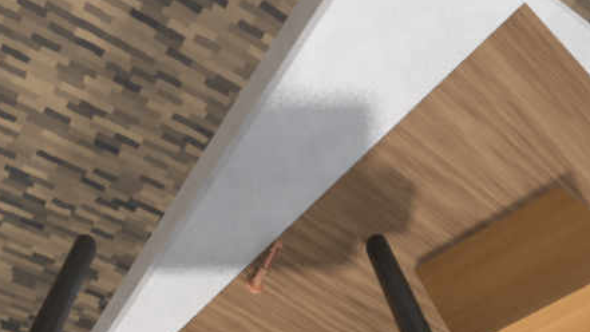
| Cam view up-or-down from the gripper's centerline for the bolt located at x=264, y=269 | Down. |
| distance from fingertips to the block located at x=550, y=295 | 9.5 centimetres. |
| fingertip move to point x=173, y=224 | Left: 2.1 centimetres, then up: 0.1 centimetres, then forward: 0.9 centimetres. |
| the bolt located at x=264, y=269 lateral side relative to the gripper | Right. |
